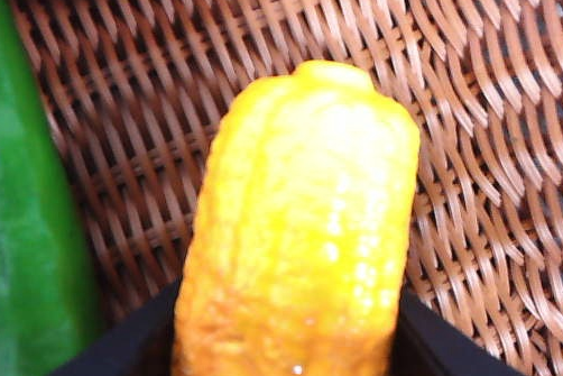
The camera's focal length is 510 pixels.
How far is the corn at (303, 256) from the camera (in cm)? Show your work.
Real span ≈ 3.9 cm
Opposite edges: (192, 239), (403, 272)
Span in the image = sqrt((403 - 192)^2 + (272 - 239)^2) = 214 px
Depth = focal length * real span / span in the image = 510 * 3.9 / 214 = 9.3 cm
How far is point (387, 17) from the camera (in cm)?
14.1
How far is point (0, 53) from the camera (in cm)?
11.2
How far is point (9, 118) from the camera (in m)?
0.111
